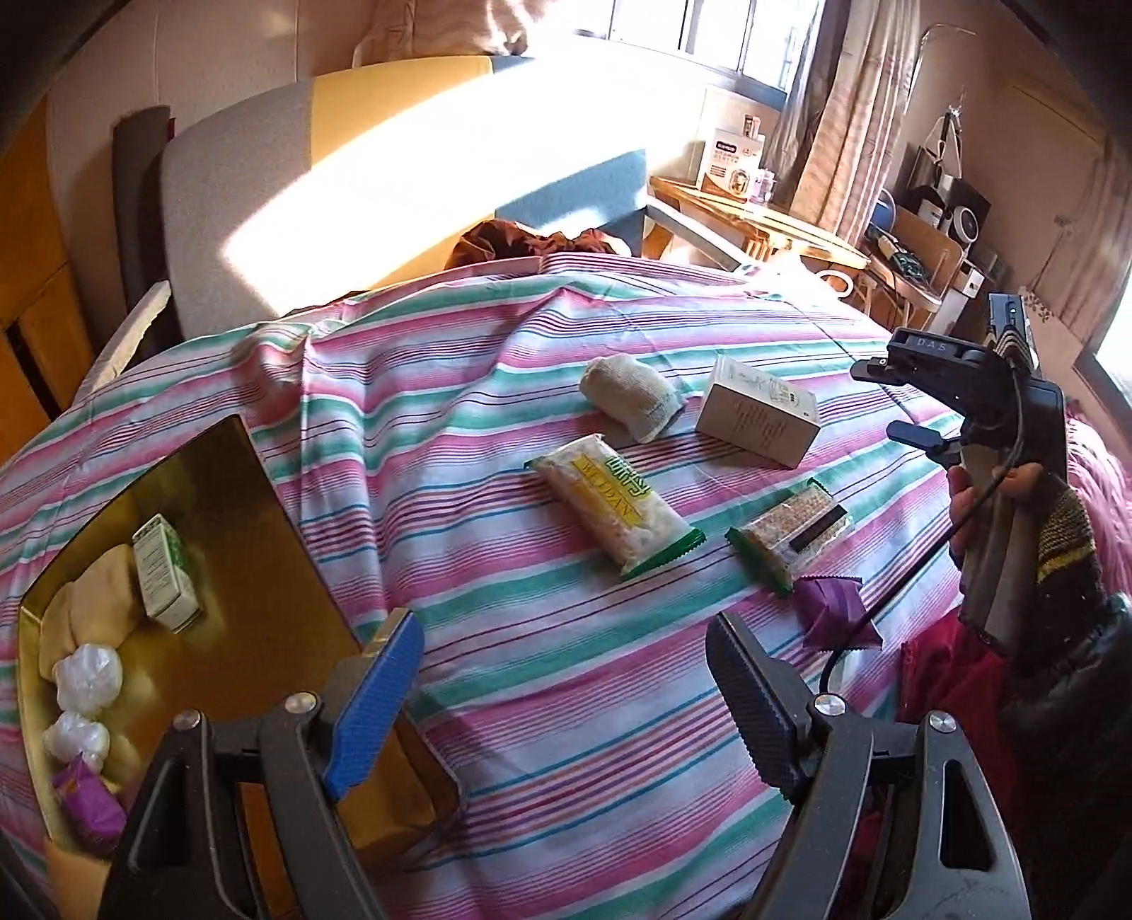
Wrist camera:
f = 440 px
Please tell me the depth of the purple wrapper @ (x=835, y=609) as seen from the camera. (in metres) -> 0.217 metres.
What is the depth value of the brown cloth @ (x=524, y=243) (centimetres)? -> 59.5 centimetres.
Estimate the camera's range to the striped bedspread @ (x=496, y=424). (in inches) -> 12.7 inches.
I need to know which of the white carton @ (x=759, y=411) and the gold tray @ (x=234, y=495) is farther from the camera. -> The white carton.
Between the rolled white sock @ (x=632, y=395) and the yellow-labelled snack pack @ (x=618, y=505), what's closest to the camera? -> The yellow-labelled snack pack.
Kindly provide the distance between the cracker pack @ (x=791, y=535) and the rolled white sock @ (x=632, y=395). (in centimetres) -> 15.1 centimetres.
